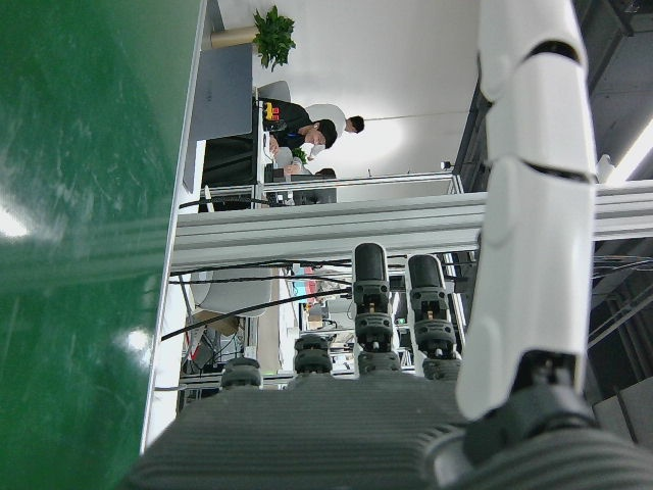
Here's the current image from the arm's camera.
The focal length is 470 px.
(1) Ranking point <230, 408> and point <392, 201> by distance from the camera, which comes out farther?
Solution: Point <392, 201> sits farther back.
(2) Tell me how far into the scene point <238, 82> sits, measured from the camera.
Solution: About 125.3 cm.
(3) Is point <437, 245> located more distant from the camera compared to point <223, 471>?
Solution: yes
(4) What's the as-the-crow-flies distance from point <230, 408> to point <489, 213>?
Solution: Close to 6.4 cm.
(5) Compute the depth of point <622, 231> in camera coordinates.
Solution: Roughly 53.6 cm from the viewpoint.
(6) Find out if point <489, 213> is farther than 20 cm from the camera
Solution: no
